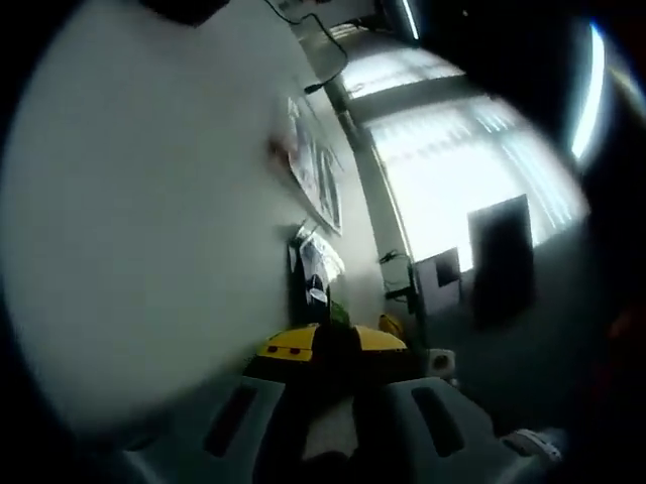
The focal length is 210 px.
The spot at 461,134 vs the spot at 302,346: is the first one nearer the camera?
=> No
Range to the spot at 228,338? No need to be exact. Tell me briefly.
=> Somewhere near 78 mm.
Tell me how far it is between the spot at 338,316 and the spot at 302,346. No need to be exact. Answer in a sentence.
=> That's roughly 109 mm.
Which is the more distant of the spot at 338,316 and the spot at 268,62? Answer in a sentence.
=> That would be the spot at 268,62.
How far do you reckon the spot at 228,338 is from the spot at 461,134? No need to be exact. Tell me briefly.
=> Just about 2214 mm.
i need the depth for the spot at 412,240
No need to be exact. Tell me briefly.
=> About 1349 mm from the camera.
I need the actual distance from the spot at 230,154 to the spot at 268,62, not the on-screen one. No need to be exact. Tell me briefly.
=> approx 234 mm
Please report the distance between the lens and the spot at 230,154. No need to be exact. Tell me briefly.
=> Maybe 117 mm.
